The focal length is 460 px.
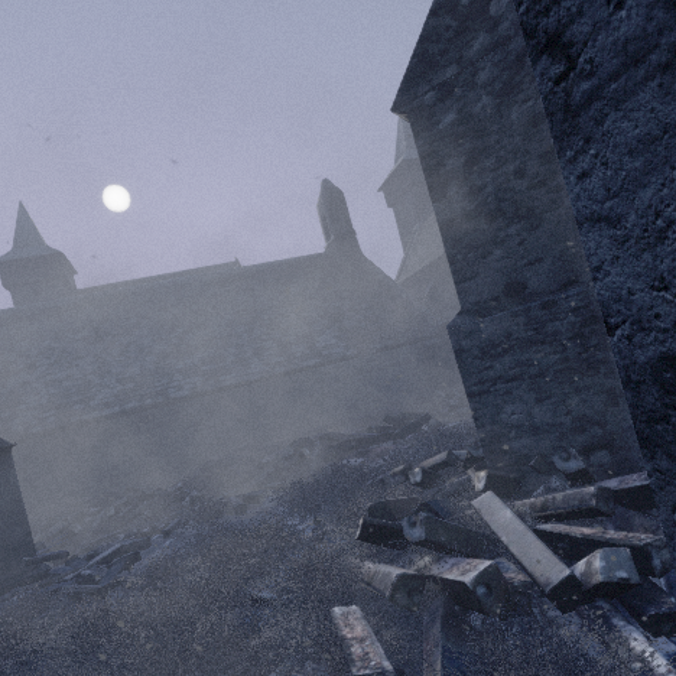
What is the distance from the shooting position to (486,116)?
4.88m

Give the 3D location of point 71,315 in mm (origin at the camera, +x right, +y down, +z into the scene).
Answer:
(-12282, -956, 21255)

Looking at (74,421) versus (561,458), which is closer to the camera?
(561,458)

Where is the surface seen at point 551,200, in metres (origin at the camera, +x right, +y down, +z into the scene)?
(2.05, -1.30, 4.60)

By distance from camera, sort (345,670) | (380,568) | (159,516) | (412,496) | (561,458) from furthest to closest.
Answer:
(159,516) → (412,496) → (561,458) → (380,568) → (345,670)

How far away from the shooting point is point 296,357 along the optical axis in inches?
734

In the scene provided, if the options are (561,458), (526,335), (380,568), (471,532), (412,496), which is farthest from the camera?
(412,496)

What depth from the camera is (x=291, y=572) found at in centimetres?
443

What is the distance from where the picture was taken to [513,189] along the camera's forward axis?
477cm

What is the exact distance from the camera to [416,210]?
33.2 meters

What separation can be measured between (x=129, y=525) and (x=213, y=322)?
1210 cm

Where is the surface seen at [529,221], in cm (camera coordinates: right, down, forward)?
(189, -113, 471)

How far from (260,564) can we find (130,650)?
5.63 ft

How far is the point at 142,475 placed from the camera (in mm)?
15964

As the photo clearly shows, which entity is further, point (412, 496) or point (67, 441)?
point (67, 441)

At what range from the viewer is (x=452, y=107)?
5.07 metres

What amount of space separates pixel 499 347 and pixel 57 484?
16.0 m

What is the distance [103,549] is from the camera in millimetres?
7737

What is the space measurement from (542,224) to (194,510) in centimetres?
744

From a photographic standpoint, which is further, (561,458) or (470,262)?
(470,262)

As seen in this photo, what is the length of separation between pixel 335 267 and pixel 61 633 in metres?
21.7

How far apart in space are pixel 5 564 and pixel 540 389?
785 centimetres

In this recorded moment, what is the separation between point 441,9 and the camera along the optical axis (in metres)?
5.03
